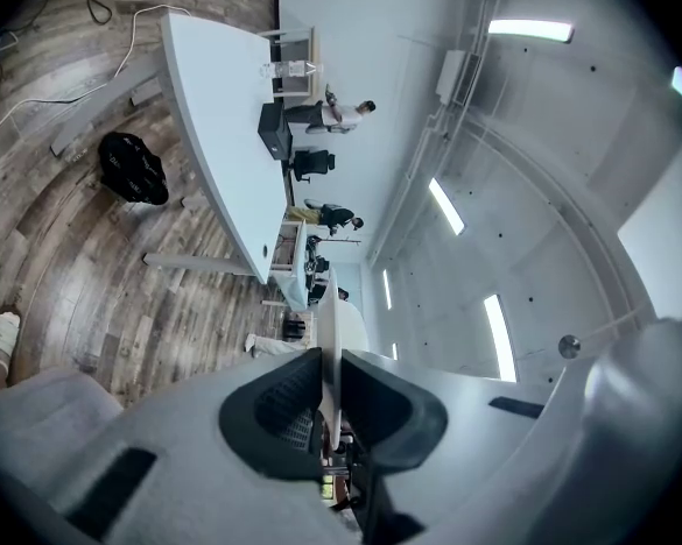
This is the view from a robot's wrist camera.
pixel x=352, y=207 or pixel x=464, y=370 nearer to camera pixel x=464, y=370
Identify the one closer to the camera: pixel x=244, y=305 or pixel x=204, y=236. pixel x=204, y=236
When you look at this photo, can you tell me which of the two, pixel x=215, y=342 or pixel x=477, y=241, is positioned farther away from the camera that took it? pixel x=477, y=241
